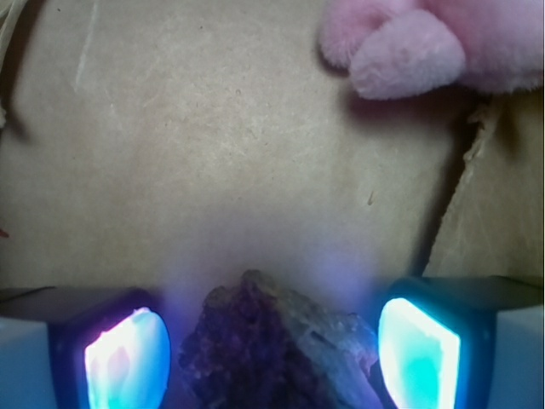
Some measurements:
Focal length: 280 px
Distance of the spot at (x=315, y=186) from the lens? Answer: 66 mm
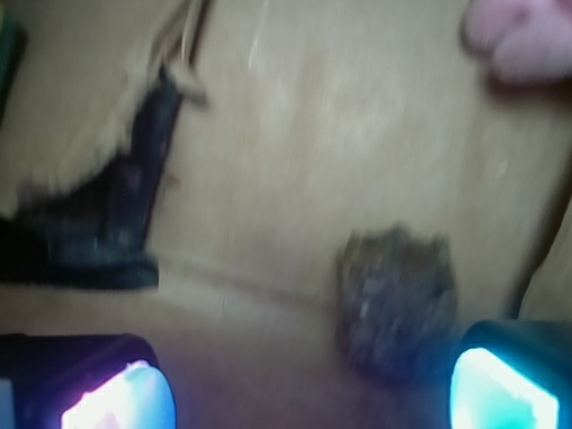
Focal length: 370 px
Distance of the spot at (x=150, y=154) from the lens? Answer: 94 mm
